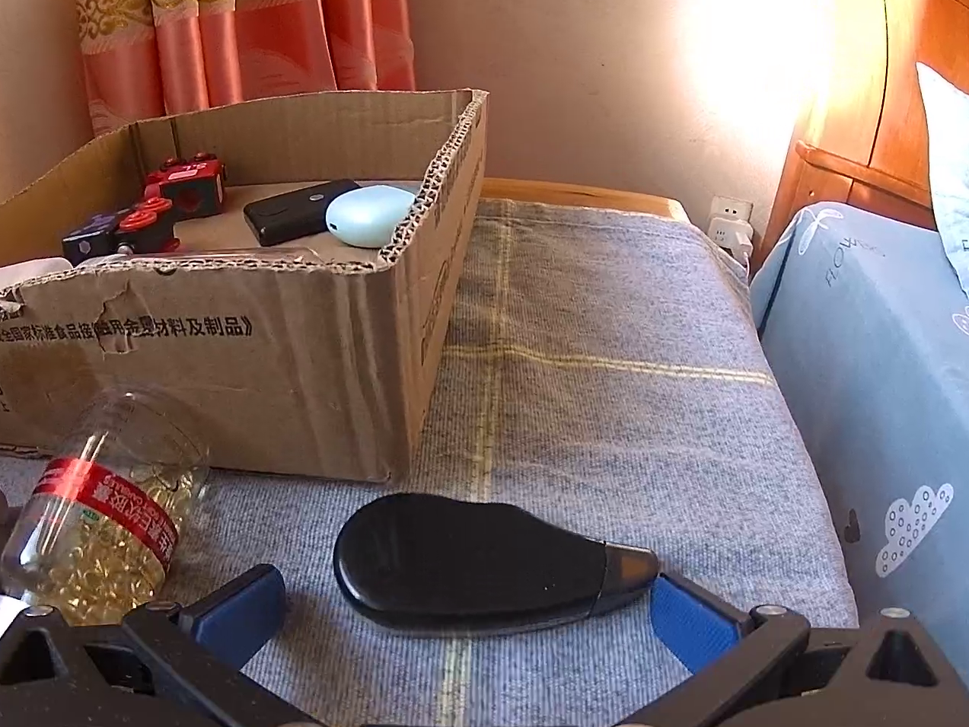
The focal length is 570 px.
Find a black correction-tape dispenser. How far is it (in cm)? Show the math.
Position in the image: (422, 564)
Endpoints: (334, 553), (643, 592)
Apparent size = √((643 - 334)² + (592 - 553)²) = 311 px
Physical size ≈ 7.9 cm
Depth = focal length · physical size / apparent size = 570 · 7.9 / 311 = 14.5 cm
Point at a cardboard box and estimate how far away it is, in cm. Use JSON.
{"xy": [299, 355], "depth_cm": 13.5}
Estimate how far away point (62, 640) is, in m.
0.07
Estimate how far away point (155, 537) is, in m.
0.13
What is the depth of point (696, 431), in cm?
19.8
